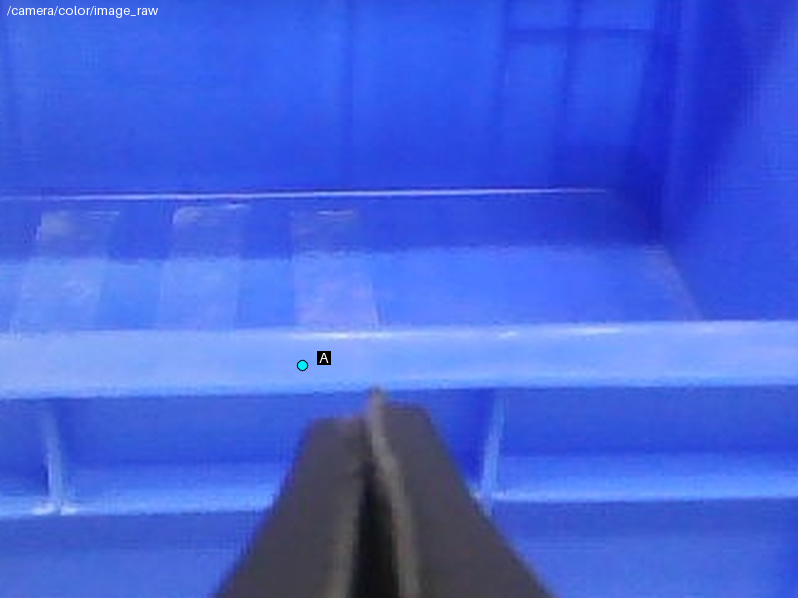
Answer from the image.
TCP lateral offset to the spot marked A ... left: 0.010 metres
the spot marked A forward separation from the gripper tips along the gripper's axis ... 0.066 metres
